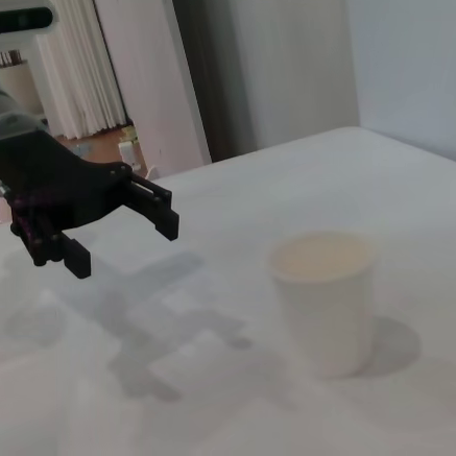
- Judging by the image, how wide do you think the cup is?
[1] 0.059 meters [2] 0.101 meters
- 1
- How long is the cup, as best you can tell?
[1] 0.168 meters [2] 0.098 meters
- 2
